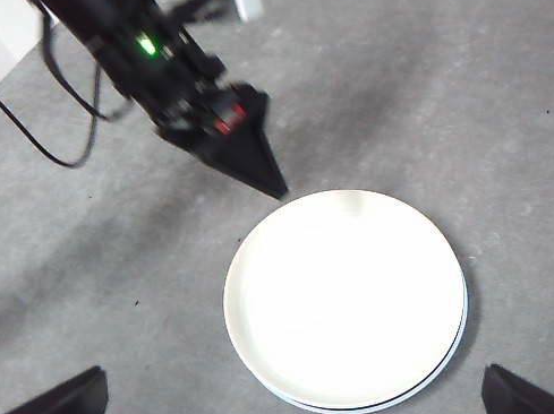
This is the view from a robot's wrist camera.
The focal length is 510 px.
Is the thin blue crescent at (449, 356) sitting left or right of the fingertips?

right

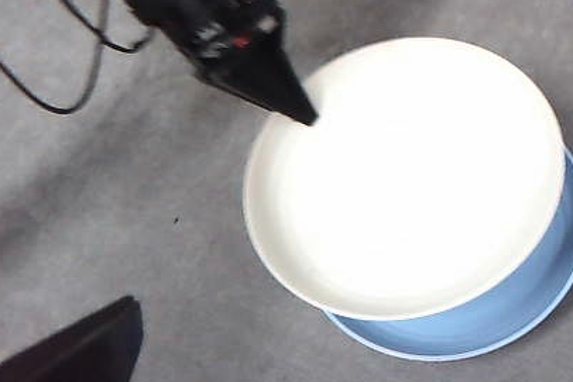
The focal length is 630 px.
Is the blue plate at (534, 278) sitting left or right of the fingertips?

right

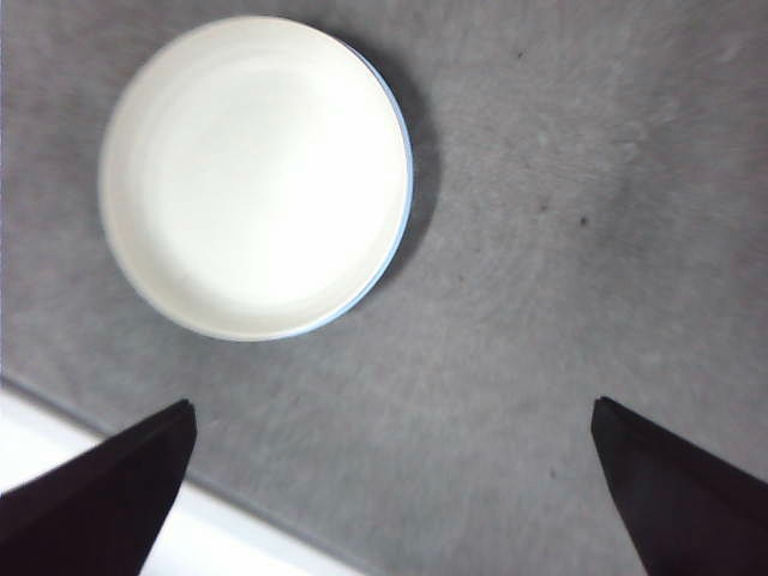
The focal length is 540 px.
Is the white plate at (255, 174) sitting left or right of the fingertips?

left

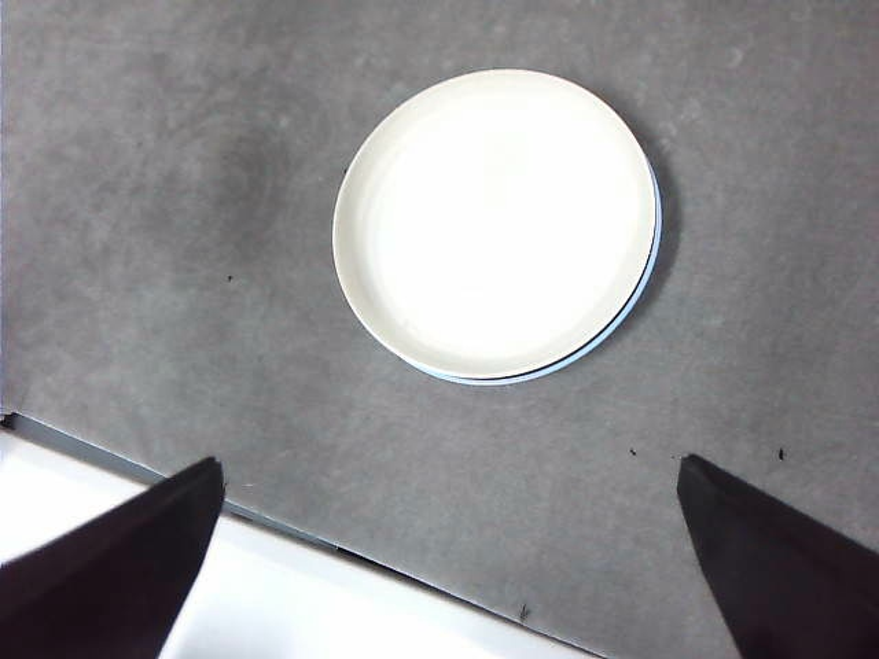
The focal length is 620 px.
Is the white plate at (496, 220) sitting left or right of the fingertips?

right

